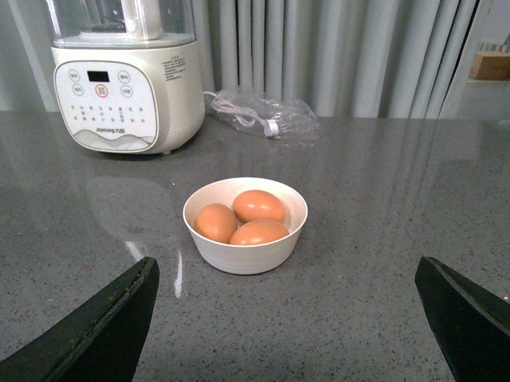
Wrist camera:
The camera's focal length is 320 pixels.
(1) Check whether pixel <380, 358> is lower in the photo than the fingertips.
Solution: Yes
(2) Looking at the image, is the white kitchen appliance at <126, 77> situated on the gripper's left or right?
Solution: Left
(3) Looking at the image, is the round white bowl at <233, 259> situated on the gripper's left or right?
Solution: Left
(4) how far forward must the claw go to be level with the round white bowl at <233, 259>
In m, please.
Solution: 0.131 metres
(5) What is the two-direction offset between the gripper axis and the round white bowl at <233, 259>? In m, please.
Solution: 0.028 metres to the left / 0.113 metres down
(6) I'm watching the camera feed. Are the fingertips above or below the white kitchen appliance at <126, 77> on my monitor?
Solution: Below
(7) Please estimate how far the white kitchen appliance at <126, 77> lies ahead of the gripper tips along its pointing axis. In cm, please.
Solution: 37.0 centimetres
